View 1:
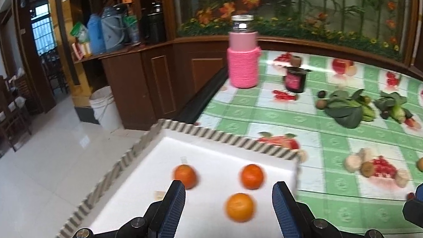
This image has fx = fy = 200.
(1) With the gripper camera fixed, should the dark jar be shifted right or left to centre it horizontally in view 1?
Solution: left
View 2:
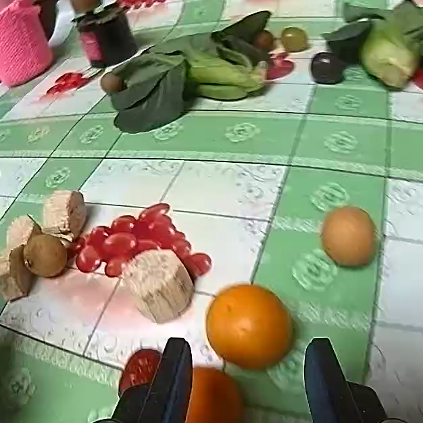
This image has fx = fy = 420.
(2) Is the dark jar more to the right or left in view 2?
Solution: left
